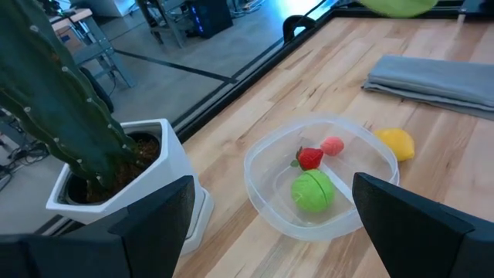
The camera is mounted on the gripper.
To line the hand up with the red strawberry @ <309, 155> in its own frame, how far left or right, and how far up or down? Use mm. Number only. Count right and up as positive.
[73, -82]
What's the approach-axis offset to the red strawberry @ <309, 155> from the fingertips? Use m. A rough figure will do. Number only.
0.22
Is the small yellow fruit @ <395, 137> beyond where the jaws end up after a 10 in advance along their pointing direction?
No
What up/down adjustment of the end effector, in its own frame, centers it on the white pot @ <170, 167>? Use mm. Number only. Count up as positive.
-59
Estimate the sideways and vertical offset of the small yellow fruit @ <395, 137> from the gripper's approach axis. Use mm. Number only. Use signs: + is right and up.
[182, -52]
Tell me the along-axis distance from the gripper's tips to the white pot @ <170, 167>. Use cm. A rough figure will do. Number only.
14
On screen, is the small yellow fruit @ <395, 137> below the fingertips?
No
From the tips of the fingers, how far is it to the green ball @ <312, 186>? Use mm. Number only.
198
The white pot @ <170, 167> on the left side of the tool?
Yes
